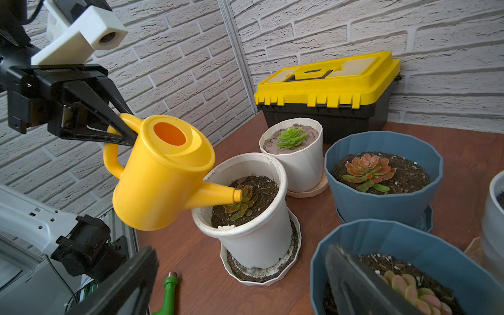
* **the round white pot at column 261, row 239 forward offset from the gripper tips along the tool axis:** 12.0 centimetres
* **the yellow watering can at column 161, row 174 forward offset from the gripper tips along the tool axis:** 9.1 centimetres
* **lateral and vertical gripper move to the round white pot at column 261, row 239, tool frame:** Right by 2.6 centimetres; down by 13.5 centimetres
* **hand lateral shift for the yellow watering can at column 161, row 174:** Left by 8.5 centimetres
